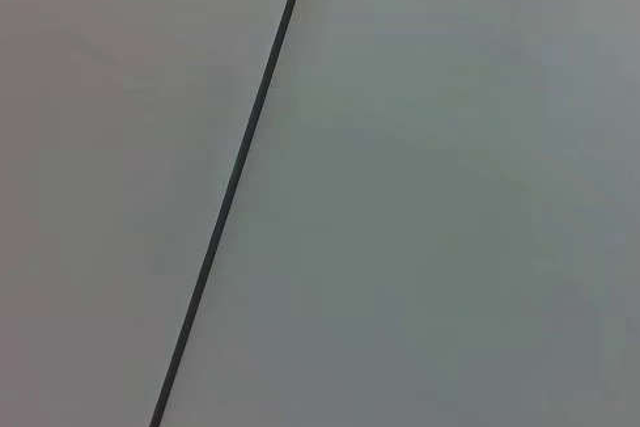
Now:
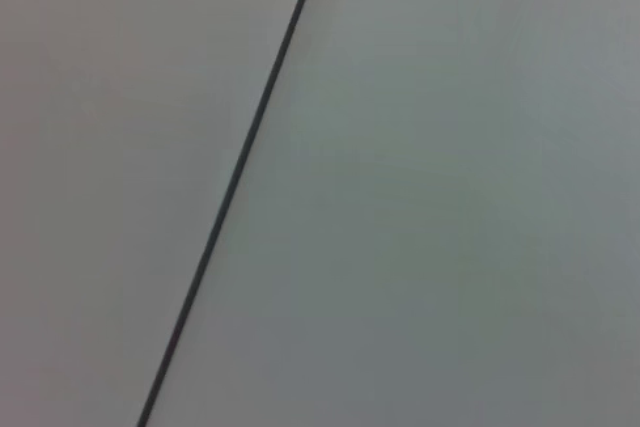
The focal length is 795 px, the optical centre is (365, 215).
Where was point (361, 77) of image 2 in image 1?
[381, 35]
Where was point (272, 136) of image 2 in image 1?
[289, 102]
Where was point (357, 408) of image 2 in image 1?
[392, 388]
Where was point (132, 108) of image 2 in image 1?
[137, 76]
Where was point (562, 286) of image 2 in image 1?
[604, 251]
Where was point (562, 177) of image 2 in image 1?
[601, 134]
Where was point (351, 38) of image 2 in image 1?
out of view
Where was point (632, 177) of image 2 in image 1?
out of view
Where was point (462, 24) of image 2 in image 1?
out of view
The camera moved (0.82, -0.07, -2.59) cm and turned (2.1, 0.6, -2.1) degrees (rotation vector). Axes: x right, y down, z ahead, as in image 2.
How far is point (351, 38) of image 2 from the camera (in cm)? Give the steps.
Same point in image 1: out of view, so can't triangulate
Estimated depth ≈ 40.5 cm
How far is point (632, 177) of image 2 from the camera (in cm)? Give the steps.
Same point in image 1: out of view, so can't triangulate
Estimated depth ≈ 41.3 cm
